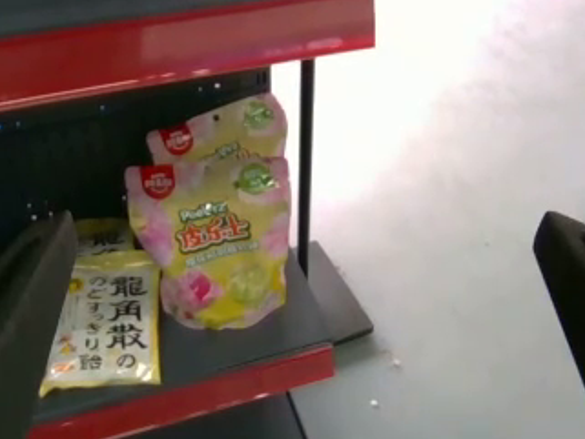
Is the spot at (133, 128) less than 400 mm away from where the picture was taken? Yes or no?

No

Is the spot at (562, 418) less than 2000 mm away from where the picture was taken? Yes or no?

Yes

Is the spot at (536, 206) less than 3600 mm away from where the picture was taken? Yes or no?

Yes

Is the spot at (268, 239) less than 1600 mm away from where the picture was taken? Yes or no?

Yes

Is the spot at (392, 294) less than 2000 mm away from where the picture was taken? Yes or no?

Yes

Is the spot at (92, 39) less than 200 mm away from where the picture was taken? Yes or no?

No

